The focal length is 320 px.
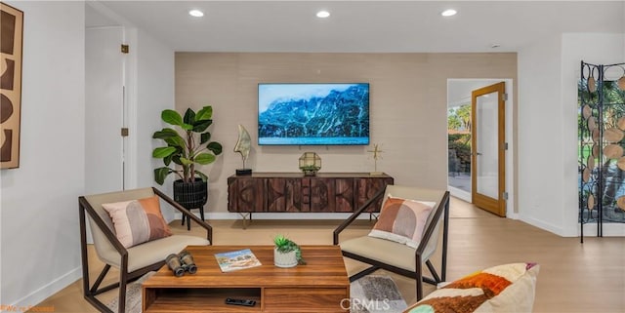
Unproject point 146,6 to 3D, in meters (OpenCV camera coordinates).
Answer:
(-1.65, -1.50, 3.16)

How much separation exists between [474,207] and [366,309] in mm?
4287

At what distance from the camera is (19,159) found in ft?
6.98

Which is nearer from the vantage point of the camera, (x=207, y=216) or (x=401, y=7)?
(x=401, y=7)

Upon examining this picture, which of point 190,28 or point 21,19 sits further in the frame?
point 190,28

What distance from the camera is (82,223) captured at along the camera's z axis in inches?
92.7

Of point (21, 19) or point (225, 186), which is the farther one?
point (225, 186)

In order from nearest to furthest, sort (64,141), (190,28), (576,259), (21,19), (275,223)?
1. (21,19)
2. (64,141)
3. (576,259)
4. (190,28)
5. (275,223)

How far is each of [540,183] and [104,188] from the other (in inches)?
219

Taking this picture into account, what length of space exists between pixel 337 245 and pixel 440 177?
295cm

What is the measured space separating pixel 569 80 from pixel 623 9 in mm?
871

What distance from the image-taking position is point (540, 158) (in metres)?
4.32

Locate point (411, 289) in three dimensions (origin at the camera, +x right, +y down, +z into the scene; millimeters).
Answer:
(809, 1084, 2592)

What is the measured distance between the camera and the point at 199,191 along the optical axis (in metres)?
4.20

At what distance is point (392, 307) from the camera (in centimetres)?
227

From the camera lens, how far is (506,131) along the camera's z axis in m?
4.89

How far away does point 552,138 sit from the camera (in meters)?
4.09

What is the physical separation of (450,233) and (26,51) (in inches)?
181

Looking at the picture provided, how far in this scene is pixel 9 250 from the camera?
2.12 meters

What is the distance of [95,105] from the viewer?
363cm

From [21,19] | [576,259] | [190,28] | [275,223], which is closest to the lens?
[21,19]

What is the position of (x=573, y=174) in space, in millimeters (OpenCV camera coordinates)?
(3264, 220, 3967)

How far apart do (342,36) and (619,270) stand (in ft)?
12.2
